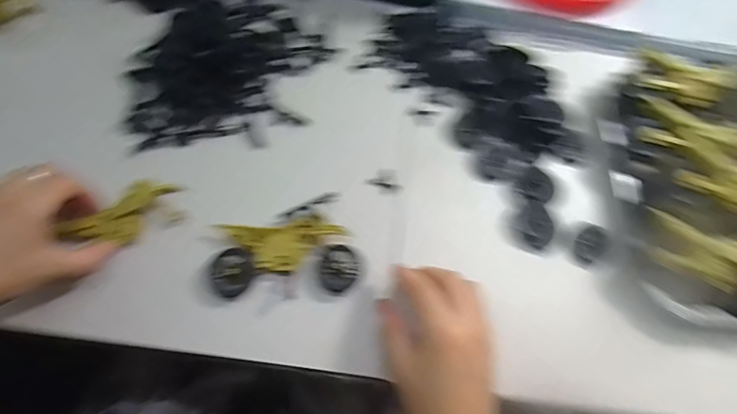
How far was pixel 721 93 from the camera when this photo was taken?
405 mm

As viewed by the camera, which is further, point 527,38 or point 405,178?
point 527,38

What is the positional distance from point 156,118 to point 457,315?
1.016ft

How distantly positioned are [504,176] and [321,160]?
17.6 centimetres

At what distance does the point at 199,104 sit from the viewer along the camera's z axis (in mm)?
397

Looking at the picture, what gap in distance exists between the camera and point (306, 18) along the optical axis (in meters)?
0.459

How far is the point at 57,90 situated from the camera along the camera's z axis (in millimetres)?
529

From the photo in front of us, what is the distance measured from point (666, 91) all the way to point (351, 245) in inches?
13.33

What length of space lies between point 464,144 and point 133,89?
324mm

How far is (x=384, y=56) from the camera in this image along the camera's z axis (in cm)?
45.4

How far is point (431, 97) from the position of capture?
0.440 metres

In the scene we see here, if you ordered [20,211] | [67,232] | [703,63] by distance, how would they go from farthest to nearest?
[703,63] → [67,232] → [20,211]

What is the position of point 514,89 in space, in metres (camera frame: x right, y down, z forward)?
(0.153, -0.122, 0.444)

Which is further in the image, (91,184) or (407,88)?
(407,88)

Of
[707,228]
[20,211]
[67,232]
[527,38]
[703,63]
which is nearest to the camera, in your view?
[20,211]

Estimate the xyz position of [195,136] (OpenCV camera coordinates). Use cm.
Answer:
(-15.7, -6.4, 38.5)

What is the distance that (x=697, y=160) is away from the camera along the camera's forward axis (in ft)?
1.209

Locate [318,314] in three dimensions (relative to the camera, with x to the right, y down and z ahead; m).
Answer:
(-0.040, 0.085, 0.337)

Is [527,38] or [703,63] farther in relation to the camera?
[527,38]

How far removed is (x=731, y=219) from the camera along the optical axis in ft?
1.187

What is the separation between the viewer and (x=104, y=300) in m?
0.324

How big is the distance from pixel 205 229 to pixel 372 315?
0.152m

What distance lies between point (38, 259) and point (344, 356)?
0.220m
